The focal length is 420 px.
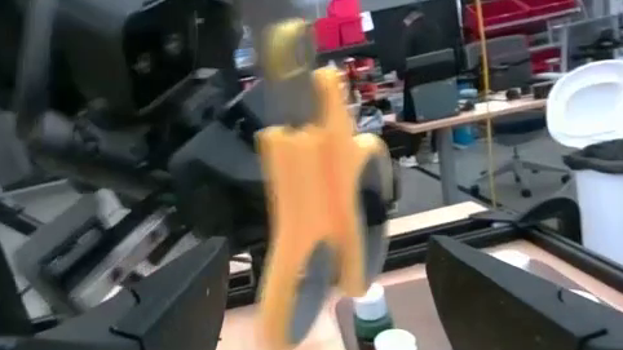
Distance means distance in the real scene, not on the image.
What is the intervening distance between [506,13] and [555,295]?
457.5 cm

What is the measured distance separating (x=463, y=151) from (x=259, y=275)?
3.585m

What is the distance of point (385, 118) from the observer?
7.774 ft

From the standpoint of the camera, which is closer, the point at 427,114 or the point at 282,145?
the point at 282,145

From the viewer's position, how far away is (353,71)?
213.7cm

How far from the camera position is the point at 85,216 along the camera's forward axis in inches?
5.85

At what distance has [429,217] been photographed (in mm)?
733

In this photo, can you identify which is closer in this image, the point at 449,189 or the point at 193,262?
the point at 193,262

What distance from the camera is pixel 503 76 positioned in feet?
8.933

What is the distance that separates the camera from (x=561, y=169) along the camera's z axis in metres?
3.169

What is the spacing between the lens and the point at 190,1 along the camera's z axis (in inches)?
6.76

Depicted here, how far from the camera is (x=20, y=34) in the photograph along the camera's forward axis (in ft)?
0.570

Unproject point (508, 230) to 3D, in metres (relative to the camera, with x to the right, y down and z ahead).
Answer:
(0.281, 0.080, 0.612)

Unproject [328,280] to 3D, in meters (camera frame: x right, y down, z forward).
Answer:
(0.005, 0.033, 0.131)

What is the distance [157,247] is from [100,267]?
24 mm

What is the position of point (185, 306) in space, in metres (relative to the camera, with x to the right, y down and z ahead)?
(-0.022, 0.023, 0.072)

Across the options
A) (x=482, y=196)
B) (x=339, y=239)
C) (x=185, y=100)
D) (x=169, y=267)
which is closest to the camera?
(x=169, y=267)

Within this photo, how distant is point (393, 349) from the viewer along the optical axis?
11.10 inches

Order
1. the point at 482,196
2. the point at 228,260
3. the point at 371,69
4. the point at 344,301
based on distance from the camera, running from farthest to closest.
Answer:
1. the point at 482,196
2. the point at 371,69
3. the point at 344,301
4. the point at 228,260

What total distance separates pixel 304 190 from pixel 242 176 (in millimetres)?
44

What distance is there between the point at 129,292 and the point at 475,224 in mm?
644

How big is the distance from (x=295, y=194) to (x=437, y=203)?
2992mm

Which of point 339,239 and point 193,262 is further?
point 339,239
